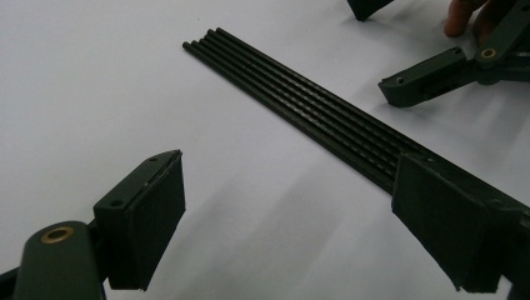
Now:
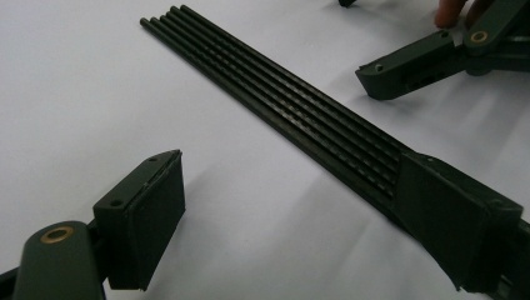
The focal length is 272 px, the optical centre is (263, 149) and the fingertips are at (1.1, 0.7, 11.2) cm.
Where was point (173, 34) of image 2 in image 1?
[212, 55]
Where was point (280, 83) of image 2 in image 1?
[311, 95]
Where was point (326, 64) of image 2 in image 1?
[349, 76]
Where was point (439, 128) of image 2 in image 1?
[453, 130]
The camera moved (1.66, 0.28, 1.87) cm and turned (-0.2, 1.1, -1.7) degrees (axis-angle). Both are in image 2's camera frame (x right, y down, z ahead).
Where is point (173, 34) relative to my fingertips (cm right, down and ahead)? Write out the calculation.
Same point in image 1: (212, 55)
Lens distortion: small
With the camera's turn undone = (212, 55) rotated by (0.2, -1.1, 1.7) degrees = (209, 52)
Parallax in x = 209 - 173 = 36 px
Pixels from centre = 209 - 263 = -54 px
Depth = (focal length × move right - pixels from centre × move ahead) / parallax = (272 × 1.66 - (-54) × 1.87) / 36 = (451.52 - (-100.98)) / 36 = 552.5 / 36 = 15.3 cm
Right of the camera = (x - centre x) × depth / focal length = (173 - 263) × 15.3 / 272 = -5.1 cm
Down from the camera = (y - centre y) × depth / focal length = (34 - 149) × 15.3 / 272 = -6.5 cm
Offset = (right, down, depth) - fingertips = (-5.1, -6.5, 15.3) - (1.1, 0.7, 11.2) = (-6.2, -7.2, 4.1) cm
Between the fingers? no
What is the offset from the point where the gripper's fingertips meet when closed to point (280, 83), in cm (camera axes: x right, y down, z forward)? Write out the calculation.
Same point in image 1: (311, 95)
Lens distortion: small
With the camera's turn undone = (311, 95) rotated by (0.2, -1.1, 1.7) degrees = (307, 96)
Parallax in x = 307 - 280 = 27 px
Pixels from centre = 307 - 263 = 44 px
Depth = (focal length × move right - pixels from centre × move ahead) / parallax = (272 × 1.66 - 44 × 1.87) / 27 = (451.52 - 82.28) / 27 = 369.24 / 27 = 13.7 cm
Right of the camera = (x - centre x) × depth / focal length = (280 - 263) × 13.7 / 272 = 0.9 cm
Down from the camera = (y - centre y) × depth / focal length = (83 - 149) × 13.7 / 272 = -3.3 cm
Offset = (right, down, depth) - fingertips = (0.9, -3.3, 13.7) - (1.1, 0.7, 11.2) = (-0.2, -4.0, 2.5) cm
Between the fingers? no
